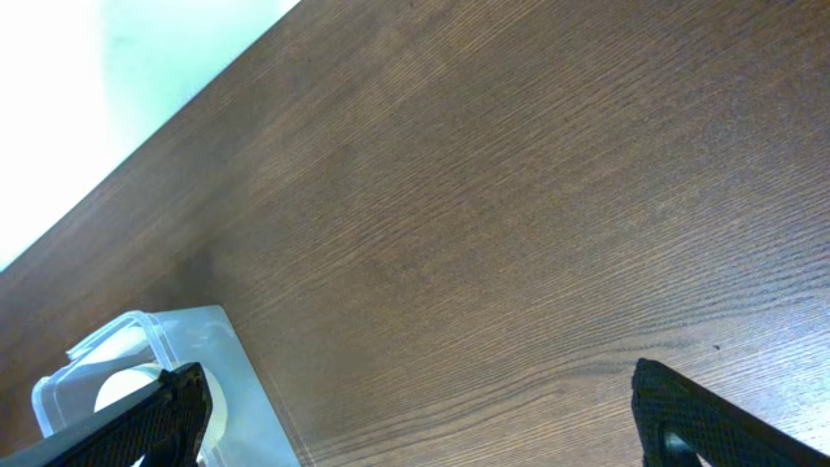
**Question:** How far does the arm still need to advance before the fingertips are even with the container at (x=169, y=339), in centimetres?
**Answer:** 21.8 centimetres.

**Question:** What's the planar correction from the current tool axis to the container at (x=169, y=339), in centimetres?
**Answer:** Left: 21.2 centimetres, down: 16.5 centimetres.

